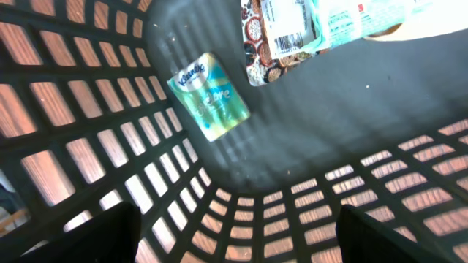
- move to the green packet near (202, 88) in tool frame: left 3.1 cm, up 1.0 cm, forward 15.1 cm
